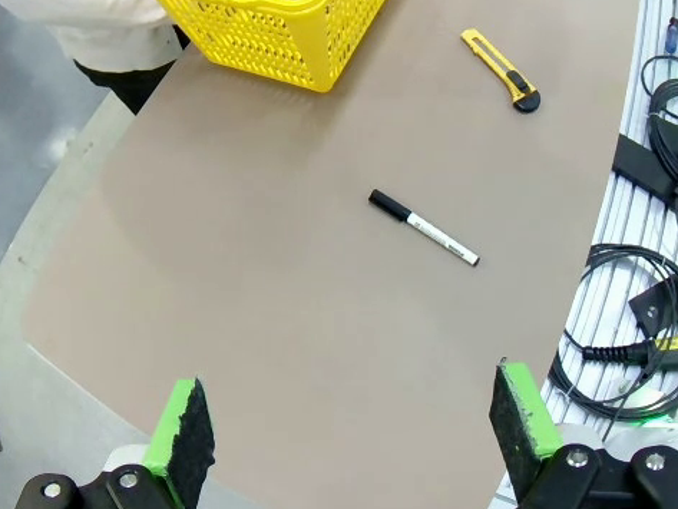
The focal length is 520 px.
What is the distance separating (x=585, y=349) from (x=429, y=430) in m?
0.27

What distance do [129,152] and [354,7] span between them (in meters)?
0.34

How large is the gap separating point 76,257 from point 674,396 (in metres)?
0.78

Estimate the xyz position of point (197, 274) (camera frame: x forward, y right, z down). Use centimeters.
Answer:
(56.8, -15.9, 2.3)

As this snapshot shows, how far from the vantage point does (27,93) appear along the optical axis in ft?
6.52

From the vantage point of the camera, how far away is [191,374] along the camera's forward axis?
53.0 centimetres

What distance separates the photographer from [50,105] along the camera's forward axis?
6.330 ft

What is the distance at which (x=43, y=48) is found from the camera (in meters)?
2.08

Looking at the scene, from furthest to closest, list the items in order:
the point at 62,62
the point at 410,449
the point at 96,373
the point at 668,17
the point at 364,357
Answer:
the point at 62,62, the point at 668,17, the point at 96,373, the point at 364,357, the point at 410,449

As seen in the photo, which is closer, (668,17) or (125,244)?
(125,244)

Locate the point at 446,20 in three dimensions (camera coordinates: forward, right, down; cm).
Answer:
(64.2, 14.7, -31.4)

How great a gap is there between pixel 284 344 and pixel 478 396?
202 mm

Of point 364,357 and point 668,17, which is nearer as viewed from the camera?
point 364,357

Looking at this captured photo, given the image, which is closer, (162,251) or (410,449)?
(410,449)

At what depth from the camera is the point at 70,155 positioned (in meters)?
1.80

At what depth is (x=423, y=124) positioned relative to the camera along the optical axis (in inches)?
23.31

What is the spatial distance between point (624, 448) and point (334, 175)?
0.48 m

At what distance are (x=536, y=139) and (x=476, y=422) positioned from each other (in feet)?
1.06

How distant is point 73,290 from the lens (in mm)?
586

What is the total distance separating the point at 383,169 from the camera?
57.9cm

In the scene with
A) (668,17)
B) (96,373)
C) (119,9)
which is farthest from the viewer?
(668,17)

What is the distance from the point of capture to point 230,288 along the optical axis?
55.7 cm

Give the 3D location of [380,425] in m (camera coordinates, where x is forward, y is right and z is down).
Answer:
(0.486, 0.040, 0.166)
